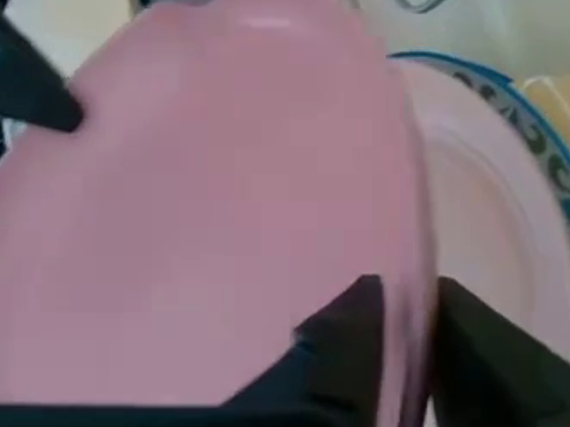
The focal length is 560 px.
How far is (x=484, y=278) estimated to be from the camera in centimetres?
21.1

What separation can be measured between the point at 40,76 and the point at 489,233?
17.5cm

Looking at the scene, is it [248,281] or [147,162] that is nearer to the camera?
[248,281]

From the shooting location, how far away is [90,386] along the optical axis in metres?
0.18

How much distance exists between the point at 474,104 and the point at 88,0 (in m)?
0.68

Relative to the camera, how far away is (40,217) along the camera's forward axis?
21.0 centimetres

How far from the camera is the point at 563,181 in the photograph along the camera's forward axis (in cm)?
16.9

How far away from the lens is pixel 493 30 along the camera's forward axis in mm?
231

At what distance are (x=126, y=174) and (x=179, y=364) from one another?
7.1 cm

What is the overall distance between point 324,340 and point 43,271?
0.15 metres

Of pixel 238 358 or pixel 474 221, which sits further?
pixel 474 221

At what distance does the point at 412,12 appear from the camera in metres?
0.27

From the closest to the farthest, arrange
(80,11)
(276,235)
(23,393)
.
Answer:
1. (276,235)
2. (23,393)
3. (80,11)

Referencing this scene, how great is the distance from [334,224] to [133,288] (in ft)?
0.27

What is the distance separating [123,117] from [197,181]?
4.7 cm

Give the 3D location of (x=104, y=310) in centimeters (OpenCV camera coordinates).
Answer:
(-5.8, 3.1, 18.7)

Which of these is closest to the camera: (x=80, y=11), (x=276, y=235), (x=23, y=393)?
(x=276, y=235)

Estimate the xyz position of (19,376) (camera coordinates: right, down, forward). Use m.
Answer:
(-0.086, 0.053, 0.191)

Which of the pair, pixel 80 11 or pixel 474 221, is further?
pixel 80 11

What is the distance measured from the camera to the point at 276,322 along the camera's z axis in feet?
0.47

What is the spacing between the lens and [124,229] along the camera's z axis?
0.19 meters

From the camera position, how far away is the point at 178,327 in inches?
6.58

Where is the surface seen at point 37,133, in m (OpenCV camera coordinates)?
(-0.091, -0.030, 0.218)
